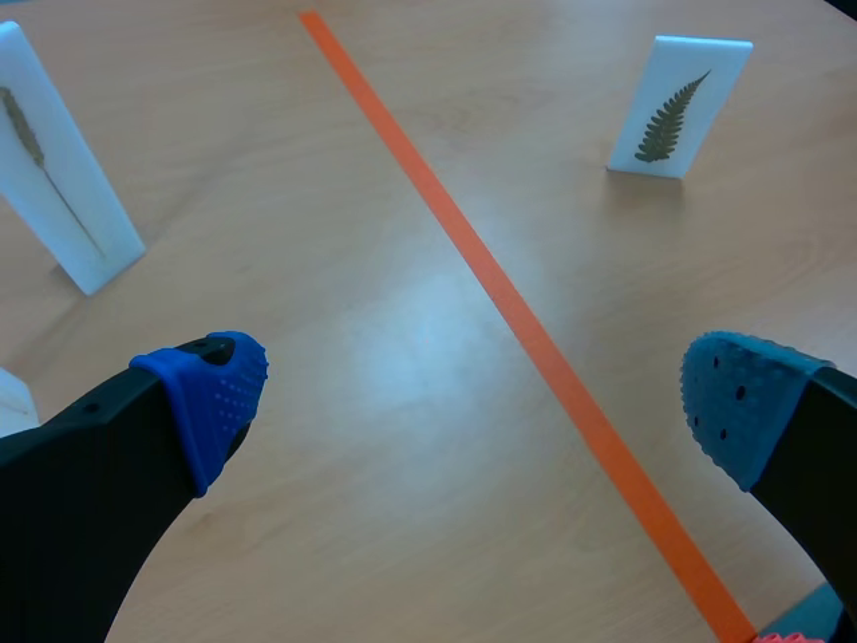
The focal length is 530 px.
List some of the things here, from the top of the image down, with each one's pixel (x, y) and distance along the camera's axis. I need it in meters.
- white rectangular block: [686, 82]; 0.369 m
- white rectangular block: [51, 178]; 0.262 m
- white rectangular block: [18, 410]; 0.267 m
- orange tape strip: [686, 560]; 0.275 m

